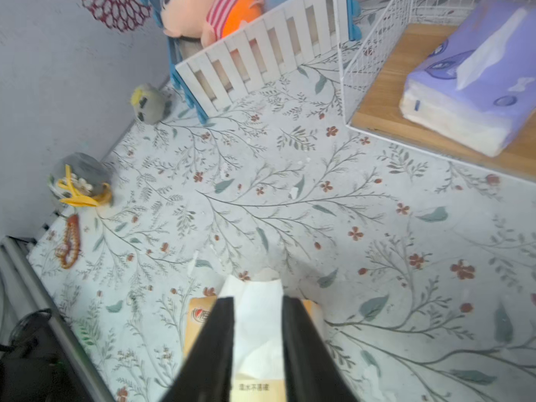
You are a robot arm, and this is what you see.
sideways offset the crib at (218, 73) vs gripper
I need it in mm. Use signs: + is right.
-67
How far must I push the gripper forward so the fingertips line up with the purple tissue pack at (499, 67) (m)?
0.200
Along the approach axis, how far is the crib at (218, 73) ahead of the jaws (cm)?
37.5
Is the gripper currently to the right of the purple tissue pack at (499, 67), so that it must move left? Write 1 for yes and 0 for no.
0
